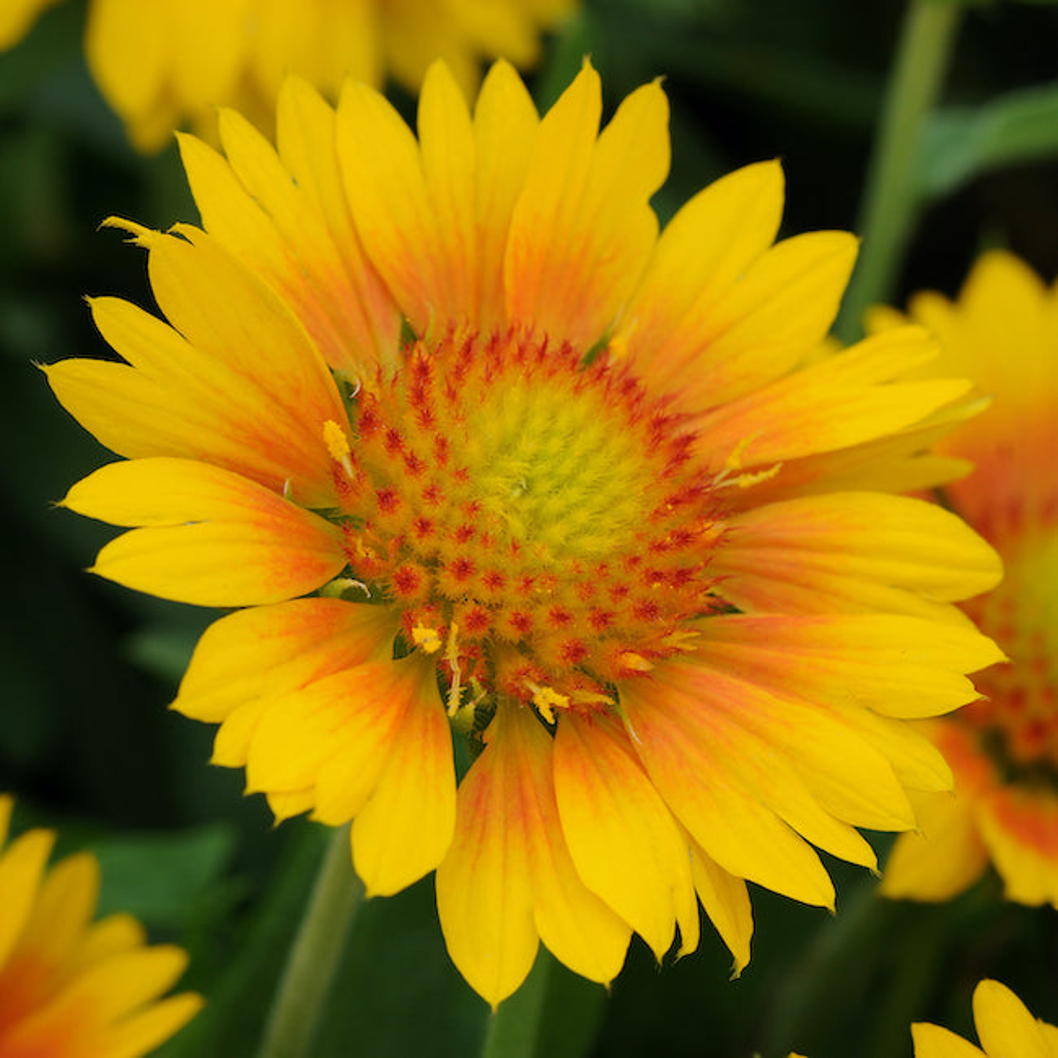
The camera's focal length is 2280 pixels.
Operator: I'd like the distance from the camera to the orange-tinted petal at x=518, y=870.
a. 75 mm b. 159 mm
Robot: b
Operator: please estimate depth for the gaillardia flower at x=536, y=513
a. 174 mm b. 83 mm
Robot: a
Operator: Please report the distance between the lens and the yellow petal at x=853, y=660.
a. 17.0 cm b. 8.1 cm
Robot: a
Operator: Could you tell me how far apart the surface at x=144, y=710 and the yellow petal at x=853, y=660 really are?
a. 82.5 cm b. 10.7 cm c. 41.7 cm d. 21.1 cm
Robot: b
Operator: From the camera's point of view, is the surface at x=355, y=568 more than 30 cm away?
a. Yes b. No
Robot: b
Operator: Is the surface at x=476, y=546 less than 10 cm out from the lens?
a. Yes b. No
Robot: b
